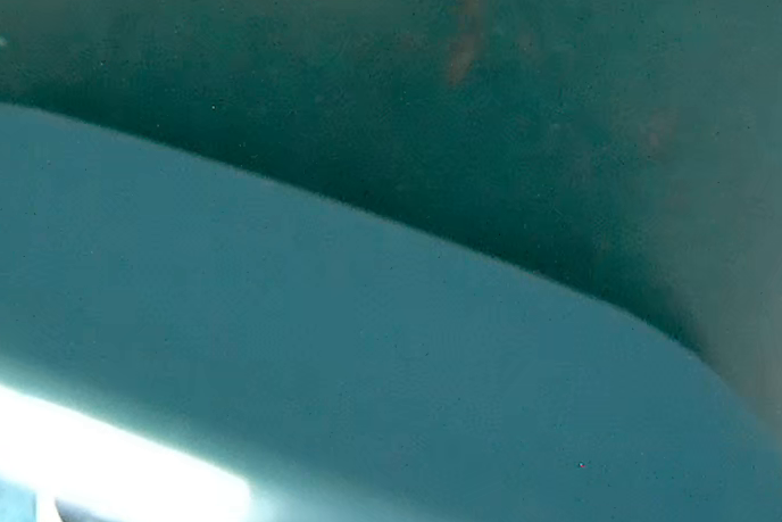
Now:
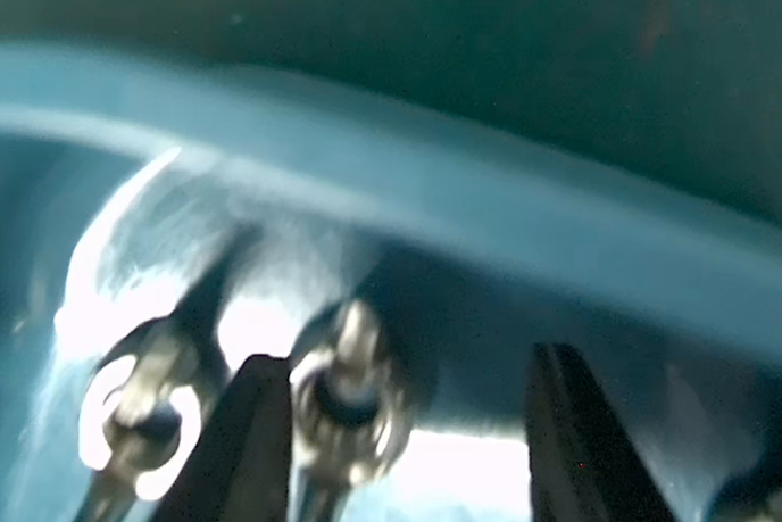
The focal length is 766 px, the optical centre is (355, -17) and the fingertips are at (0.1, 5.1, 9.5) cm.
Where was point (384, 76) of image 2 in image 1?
[163, 113]
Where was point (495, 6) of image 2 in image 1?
[286, 31]
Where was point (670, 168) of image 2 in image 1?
[474, 220]
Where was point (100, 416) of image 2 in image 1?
out of view
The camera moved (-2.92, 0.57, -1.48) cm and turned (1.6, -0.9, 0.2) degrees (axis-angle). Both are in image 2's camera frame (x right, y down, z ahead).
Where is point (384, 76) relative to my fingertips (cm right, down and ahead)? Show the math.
In image 1: (163, 113)
Lens distortion: small
With the camera's turn undone = (163, 113) rotated by (-1.6, 0.9, -0.2) degrees = (175, 135)
Disparity in x = 175 - 384 = -209 px
Pixels from centre = 175 - 355 = -180 px
Depth = (focal length · move right - pixels from centre · move ahead) / disparity = (766 · (-2.92) - (-180) · (-1.48)) / (-209) = (-2236.72 - 266.4) / (-209) = -2503.12 / (-209) = 12.0 cm
Right of the camera = (x - centre x) · depth / focal length = (384 - 355) · 12.0 / 766 = 0.5 cm
Down from the camera = (y - centre y) · depth / focal length = (76 - (-17)) · 12.0 / 766 = 1.5 cm
Offset = (right, down, depth) - fingertips = (0.5, 1.5, 12.0) - (0.1, 5.1, 9.5) = (0.4, -3.6, 2.5) cm
Between the fingers? no
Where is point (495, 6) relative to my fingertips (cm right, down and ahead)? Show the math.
In image 1: (286, 31)
Lens distortion: small
With the camera's turn undone = (286, 31) rotated by (-1.6, 0.9, -0.2) degrees = (298, 53)
Disparity in x = 298 - 495 = -197 px
Pixels from centre = 298 - 355 = -57 px
Depth = (focal length · move right - pixels from centre · move ahead) / disparity = (766 · (-2.92) - (-57) · (-1.48)) / (-197) = (-2236.72 - 84.36) / (-197) = -2321.08 / (-197) = 11.8 cm
Right of the camera = (x - centre x) · depth / focal length = (495 - 355) · 11.8 / 766 = 2.2 cm
Down from the camera = (y - centre y) · depth / focal length = (6 - (-17)) · 11.8 / 766 = 0.4 cm
Offset = (right, down, depth) - fingertips = (2.2, 0.4, 11.8) - (0.1, 5.1, 9.5) = (2.1, -4.7, 2.3) cm
Between the fingers? no
